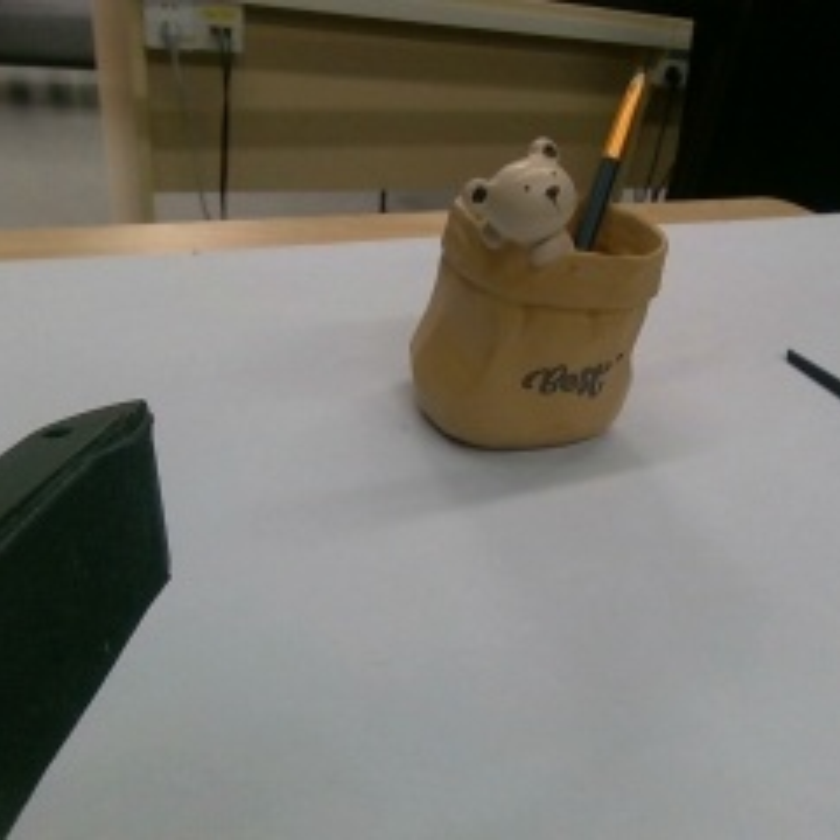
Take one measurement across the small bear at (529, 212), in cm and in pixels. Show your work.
Actual size ≈ 3.0 cm
Opposite edges: (506, 166), (552, 257)
Size in the image = √((552 − 506)² + (257 − 166)²) = 102 px
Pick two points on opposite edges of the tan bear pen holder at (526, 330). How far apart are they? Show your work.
Actual size ≈ 7.2 cm
Opposite edges: (436, 294), (631, 351)
Size in the image = √((631 − 436)² + (351 − 294)²) = 203 px
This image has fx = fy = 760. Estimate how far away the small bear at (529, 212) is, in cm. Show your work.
Depth = focal length × actual size / size in the image = 760 × 3.0 / 102 = 22.4 cm
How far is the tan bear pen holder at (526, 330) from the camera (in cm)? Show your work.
Depth = focal length × actual size / size in the image = 760 × 7.2 / 203 = 27.0 cm
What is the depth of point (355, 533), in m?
0.231
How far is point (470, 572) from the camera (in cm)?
22.5
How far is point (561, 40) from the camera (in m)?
1.714
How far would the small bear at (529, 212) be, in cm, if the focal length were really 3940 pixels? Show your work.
Depth = focal length × actual size / size in the image = 3940 × 3.0 / 102 = 115.9 cm
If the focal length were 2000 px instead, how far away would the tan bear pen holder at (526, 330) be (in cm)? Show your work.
Depth = focal length × actual size / size in the image = 2000 × 7.2 / 203 = 70.9 cm
